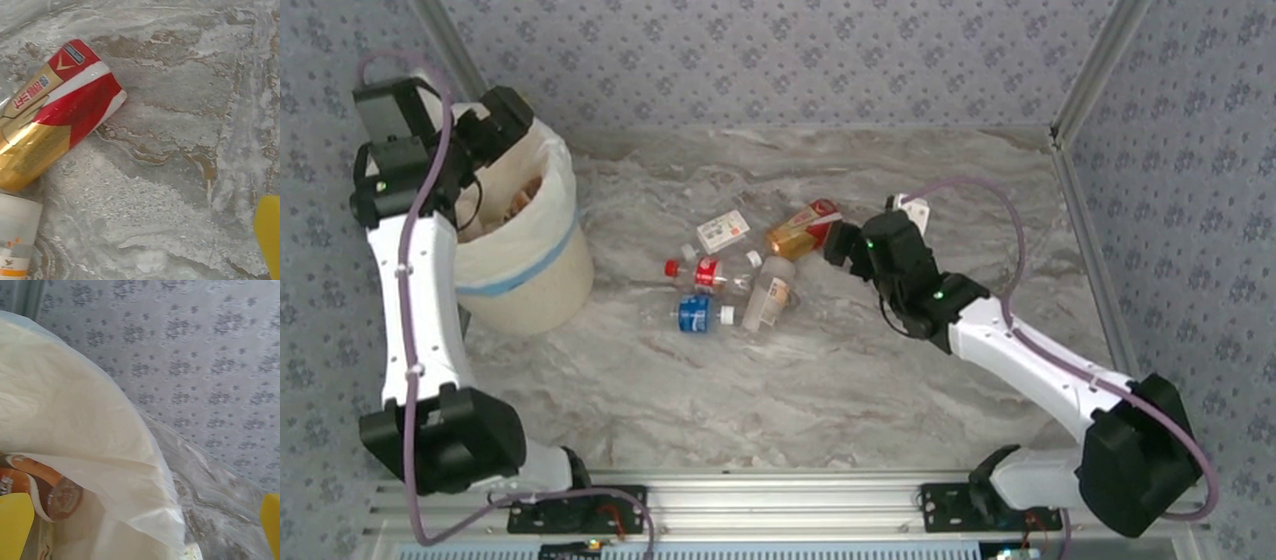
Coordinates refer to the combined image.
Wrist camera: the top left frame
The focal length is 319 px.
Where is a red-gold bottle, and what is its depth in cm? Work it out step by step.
Position in the image: (41, 127)
Edge pixels: (3, 108), (56, 159)
Apparent size = sqrt((56 - 3)^2 + (159 - 108)^2) = 74 px
Real size: about 6.5 cm
Depth = focal length * real size / apparent size = 319 * 6.5 / 74 = 28.0 cm
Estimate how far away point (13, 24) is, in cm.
42.5
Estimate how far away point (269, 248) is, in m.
0.087
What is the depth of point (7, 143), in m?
0.262
